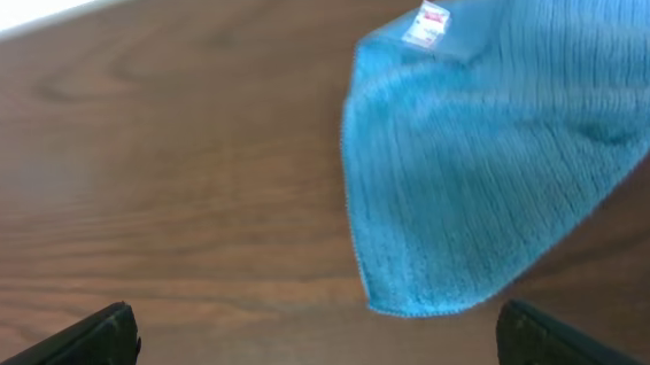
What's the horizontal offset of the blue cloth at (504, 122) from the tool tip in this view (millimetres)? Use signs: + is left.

-119

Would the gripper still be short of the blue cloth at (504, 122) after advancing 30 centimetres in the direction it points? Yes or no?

No.

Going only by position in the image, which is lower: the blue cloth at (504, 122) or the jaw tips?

The jaw tips.

